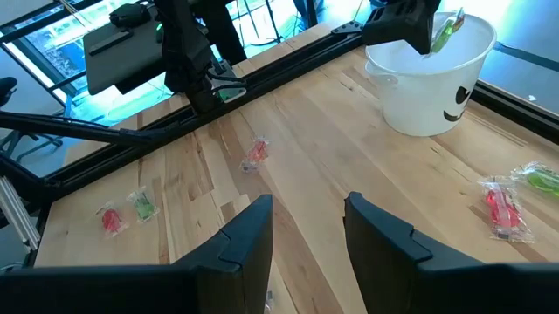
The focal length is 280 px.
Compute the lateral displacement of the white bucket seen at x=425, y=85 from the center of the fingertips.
Probably 0.152 metres to the right.
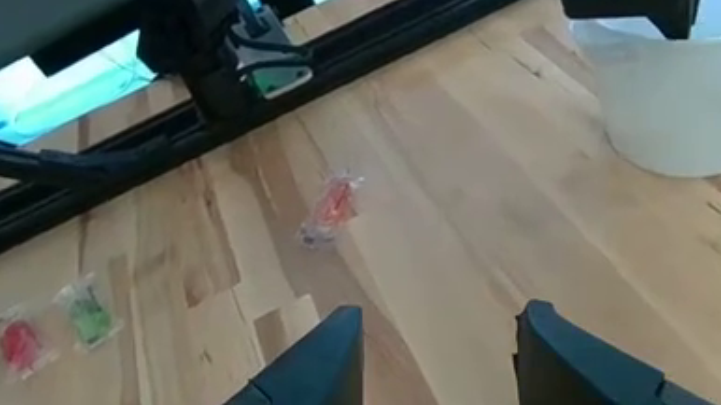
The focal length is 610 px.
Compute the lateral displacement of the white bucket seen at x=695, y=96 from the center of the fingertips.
Probably 0.163 metres to the right.
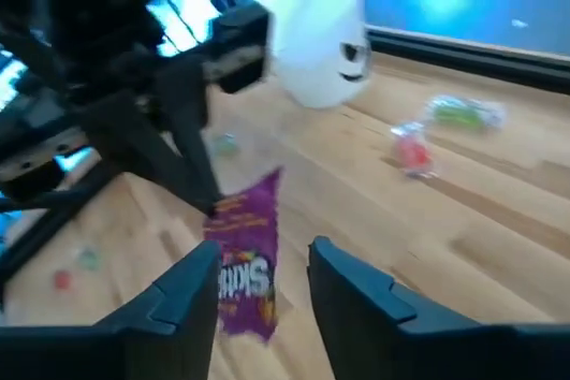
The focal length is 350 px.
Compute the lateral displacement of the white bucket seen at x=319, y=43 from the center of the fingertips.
Probably 0.084 metres to the right.
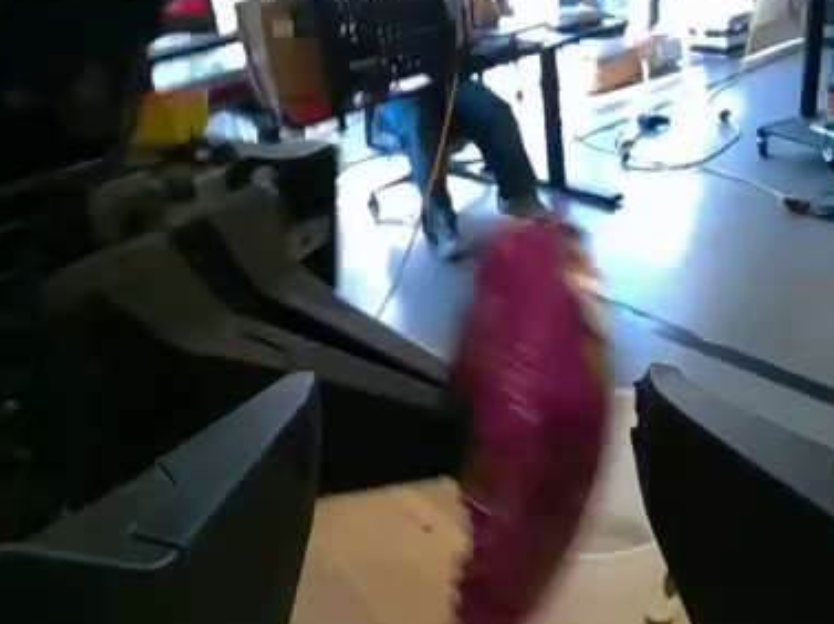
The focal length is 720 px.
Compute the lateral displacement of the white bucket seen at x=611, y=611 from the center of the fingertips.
Probably 0.100 metres to the right.
